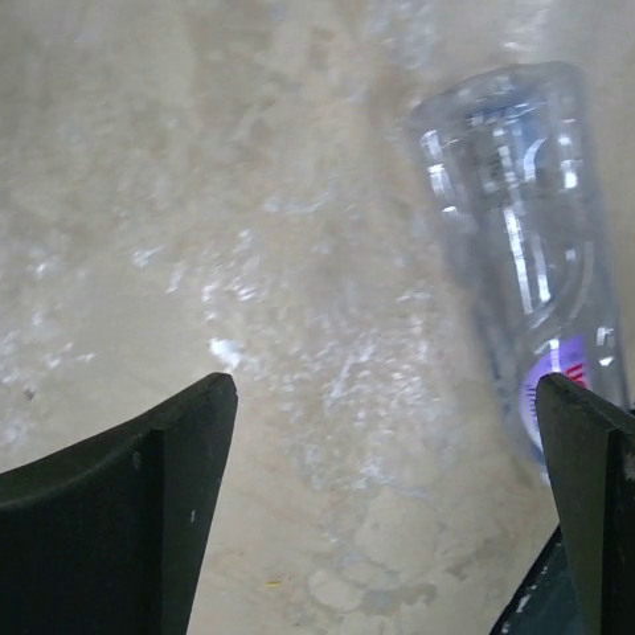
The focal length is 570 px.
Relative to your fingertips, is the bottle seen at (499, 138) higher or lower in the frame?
higher
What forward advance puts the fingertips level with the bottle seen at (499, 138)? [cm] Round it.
11 cm
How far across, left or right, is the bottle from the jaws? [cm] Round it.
4 cm right
